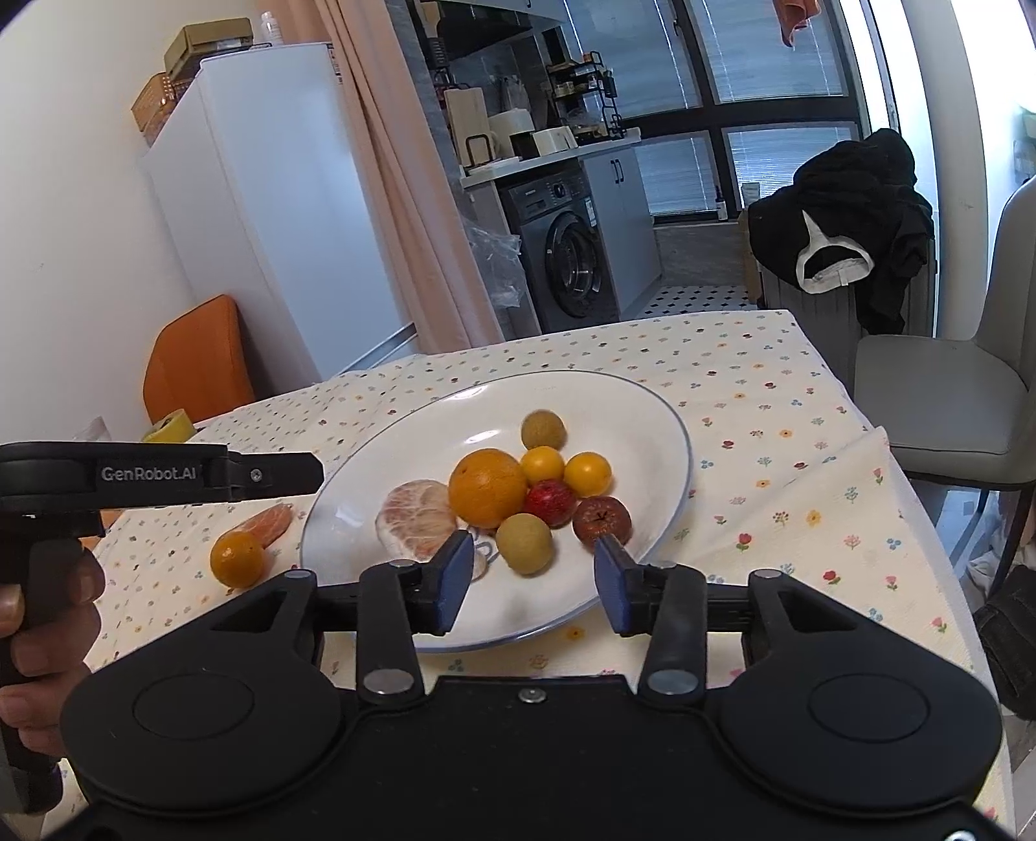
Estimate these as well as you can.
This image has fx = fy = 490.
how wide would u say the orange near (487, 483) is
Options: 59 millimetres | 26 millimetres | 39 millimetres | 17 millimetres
39 millimetres
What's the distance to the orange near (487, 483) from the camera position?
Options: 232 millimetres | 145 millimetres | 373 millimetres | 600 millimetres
232 millimetres
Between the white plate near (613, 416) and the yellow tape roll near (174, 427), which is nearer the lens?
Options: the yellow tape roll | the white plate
the white plate
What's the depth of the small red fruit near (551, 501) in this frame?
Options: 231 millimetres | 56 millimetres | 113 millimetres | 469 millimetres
231 millimetres
